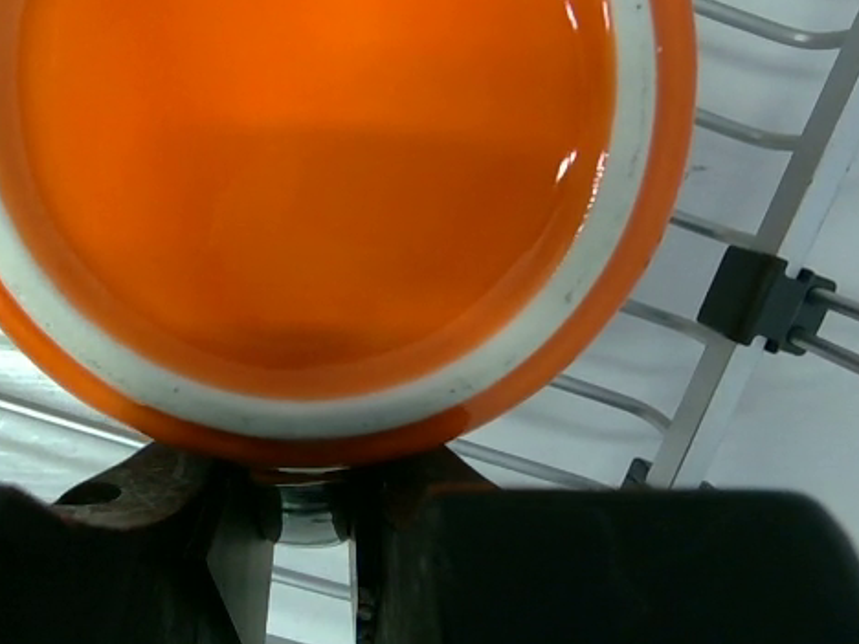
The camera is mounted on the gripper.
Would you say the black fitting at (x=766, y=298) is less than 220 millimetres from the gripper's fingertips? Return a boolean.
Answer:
true
